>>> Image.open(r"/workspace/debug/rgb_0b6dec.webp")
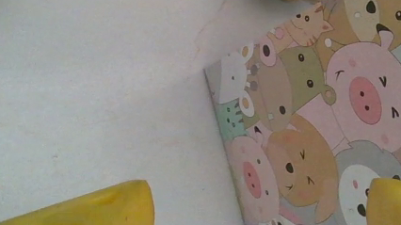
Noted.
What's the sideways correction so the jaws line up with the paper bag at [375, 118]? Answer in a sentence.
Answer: Laterally, the paper bag at [375, 118] lies away from the gripper tips by 0.063 meters right.
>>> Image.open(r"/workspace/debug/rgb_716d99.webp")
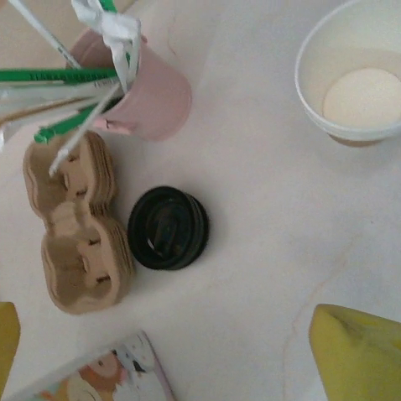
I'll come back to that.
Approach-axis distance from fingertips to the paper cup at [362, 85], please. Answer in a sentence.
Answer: Depth-wise, along the approach, the paper cup at [362, 85] lies in front of the fingers by 0.224 meters.
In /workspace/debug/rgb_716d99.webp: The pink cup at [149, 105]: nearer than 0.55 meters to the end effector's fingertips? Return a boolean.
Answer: True
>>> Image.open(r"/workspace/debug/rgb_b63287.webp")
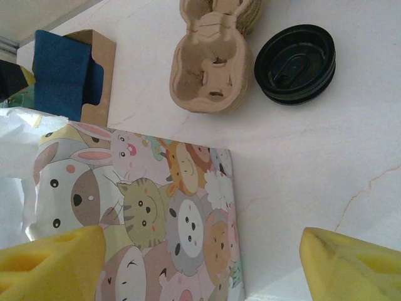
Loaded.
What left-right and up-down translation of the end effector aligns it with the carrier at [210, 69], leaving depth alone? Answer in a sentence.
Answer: To face the carrier at [210, 69] head-on, the hand should translate 0.011 meters right and 0.018 meters up.
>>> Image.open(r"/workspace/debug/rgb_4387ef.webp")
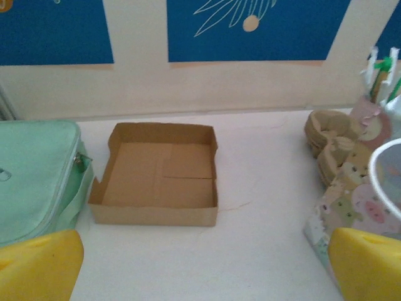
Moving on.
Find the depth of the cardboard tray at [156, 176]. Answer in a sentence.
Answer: The camera sees the cardboard tray at [156, 176] at a depth of 0.493 meters.
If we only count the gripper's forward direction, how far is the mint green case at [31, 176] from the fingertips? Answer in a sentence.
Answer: Looking down the gripper's axis, the fingertips are behind the mint green case at [31, 176] by 0.248 meters.
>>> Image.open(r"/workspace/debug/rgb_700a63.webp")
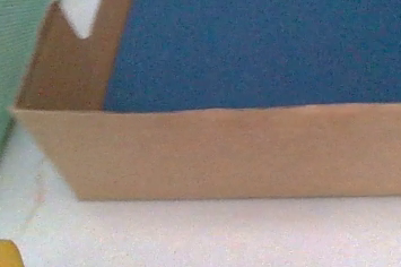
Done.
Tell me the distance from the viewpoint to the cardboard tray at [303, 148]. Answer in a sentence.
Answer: The camera's distance to the cardboard tray at [303, 148] comes out to 0.140 meters.
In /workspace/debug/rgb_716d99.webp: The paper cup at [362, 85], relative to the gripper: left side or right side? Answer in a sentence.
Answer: To bring the tool in line with the paper cup at [362, 85], nudge it right.
